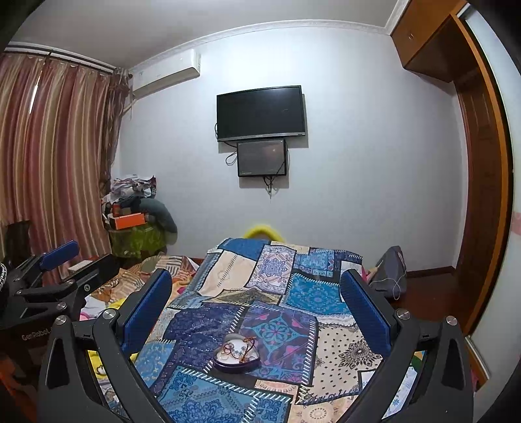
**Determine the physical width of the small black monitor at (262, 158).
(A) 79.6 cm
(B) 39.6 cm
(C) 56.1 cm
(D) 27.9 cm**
B

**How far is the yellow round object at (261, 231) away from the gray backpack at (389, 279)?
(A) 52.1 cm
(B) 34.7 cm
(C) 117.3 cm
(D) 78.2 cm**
C

